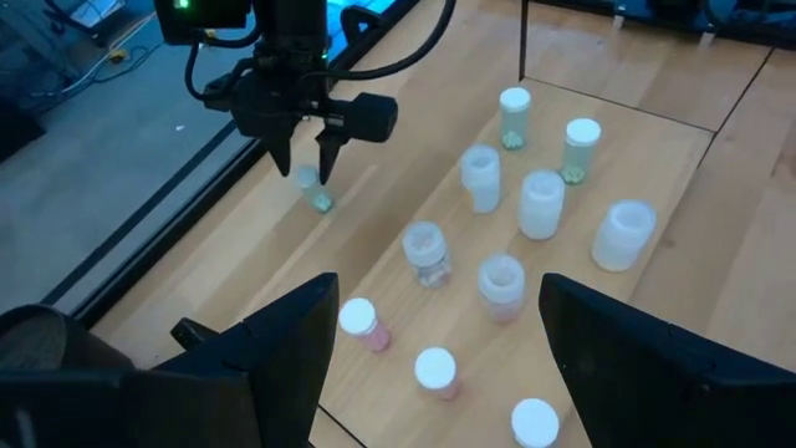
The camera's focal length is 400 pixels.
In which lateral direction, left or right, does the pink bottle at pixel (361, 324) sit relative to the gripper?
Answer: Left.
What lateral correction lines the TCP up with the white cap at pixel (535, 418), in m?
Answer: Right: 0.067 m.
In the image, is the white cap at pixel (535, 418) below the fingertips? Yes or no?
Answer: Yes.
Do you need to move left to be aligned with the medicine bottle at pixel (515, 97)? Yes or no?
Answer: No.
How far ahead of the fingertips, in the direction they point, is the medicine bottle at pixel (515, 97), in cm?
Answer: 29.0 cm.
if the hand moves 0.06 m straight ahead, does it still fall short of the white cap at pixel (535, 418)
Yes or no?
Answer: Yes.
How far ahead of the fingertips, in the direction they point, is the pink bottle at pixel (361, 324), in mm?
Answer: 148 mm.
